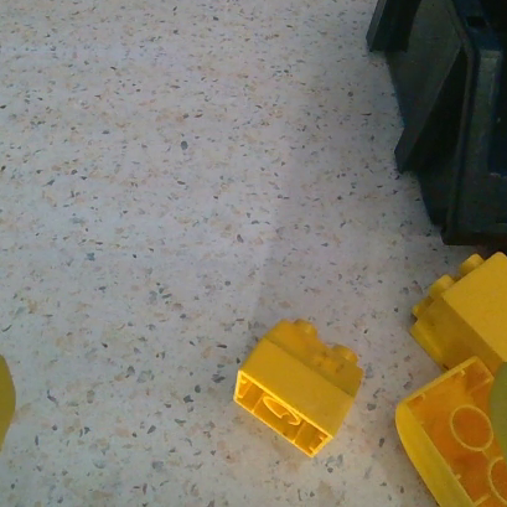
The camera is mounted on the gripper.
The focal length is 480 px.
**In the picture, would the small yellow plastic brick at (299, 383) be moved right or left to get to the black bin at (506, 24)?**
Right.

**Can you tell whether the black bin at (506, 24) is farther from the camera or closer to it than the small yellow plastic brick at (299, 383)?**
Farther.

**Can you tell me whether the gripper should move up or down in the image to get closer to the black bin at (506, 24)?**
Up.

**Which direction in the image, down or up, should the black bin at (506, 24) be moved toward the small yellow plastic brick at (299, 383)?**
Down.

